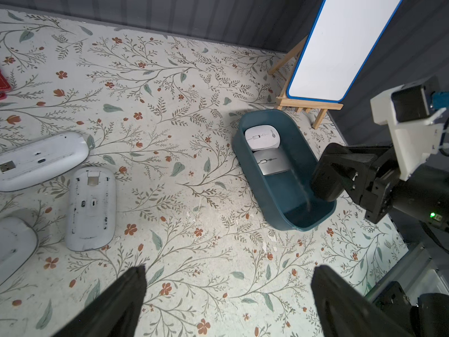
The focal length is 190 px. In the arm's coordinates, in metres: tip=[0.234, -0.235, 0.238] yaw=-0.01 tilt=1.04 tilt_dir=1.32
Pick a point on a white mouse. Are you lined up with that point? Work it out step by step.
White mouse: pixel (261, 135)
Going straight down, the gripper lands at: (168, 281)
Gap right in the picture ≈ 0.159 m
Gap up in the picture ≈ 0.271 m
Picture right, in the arm's axes = (cos(yaw), sin(yaw)) = (cos(-0.01), sin(-0.01)) = (1.000, -0.010)
Picture up, in the arm's axes = (-sin(yaw), cos(yaw)) = (0.010, 1.000)
Move = gap right · picture right + gap up · picture up = 0.159 · (1.000, -0.010) + 0.271 · (0.010, 1.000) = (0.162, 0.269) m
Goal = tip + move = (0.234, -0.235) + (0.162, 0.269) = (0.396, 0.034) m
Length of the move = √(0.162² + 0.269²) = 0.314 m
Lined up (within 0.02 m)? 0.314 ≥ 0.02, so no
